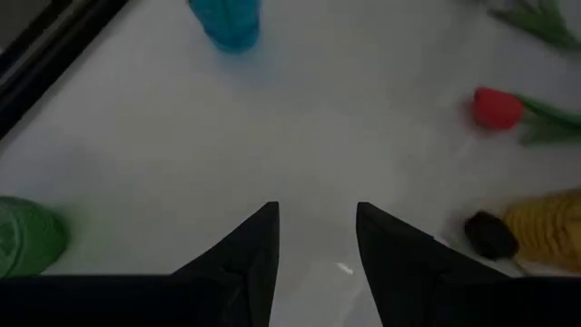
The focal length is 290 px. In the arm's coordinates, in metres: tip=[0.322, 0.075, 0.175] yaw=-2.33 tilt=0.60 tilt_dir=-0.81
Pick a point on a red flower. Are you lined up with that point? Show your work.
Red flower: pixel (497, 108)
Spot straight below the gripper: (298, 232)
Gap right in the picture ≈ 0.189 m
Gap up in the picture ≈ 0.113 m
Picture right, in the arm's axes = (cos(yaw), sin(yaw)) = (cos(-2.33), sin(-2.33)) = (-0.688, -0.725)
Picture up, in the arm's axes = (-sin(yaw), cos(yaw)) = (0.725, -0.688)
Move = gap right × picture right + gap up × picture up = 0.189 × (-0.688, -0.725) + 0.113 × (0.725, -0.688) = (-0.048, -0.215) m
Goal = tip + move = (0.322, 0.075) + (-0.048, -0.215) = (0.274, -0.140) m
Distance to move = √((-0.048)² + (-0.215)²) = 0.220 m
Lined up (within 0.02 m)? 0.220 ≥ 0.02, so no
